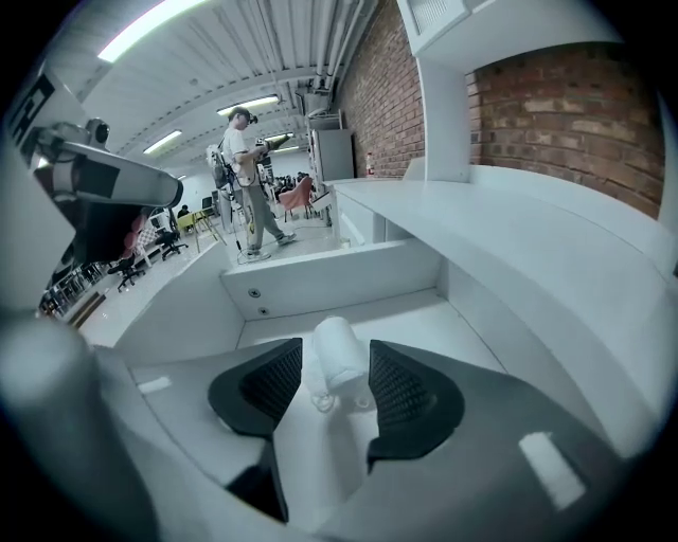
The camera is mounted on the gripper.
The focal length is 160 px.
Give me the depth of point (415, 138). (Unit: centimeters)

Point (415, 138) appears at a camera distance of 87.2 centimeters.

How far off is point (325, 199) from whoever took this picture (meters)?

Point (325, 199) is at a depth of 1.853 meters.

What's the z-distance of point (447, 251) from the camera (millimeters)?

The z-distance from the camera to point (447, 251) is 76 millimeters.

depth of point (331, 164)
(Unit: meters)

The distance between the lens and point (331, 164) is 2.214 meters.

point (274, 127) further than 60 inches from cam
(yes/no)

yes

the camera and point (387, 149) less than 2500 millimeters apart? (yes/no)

yes

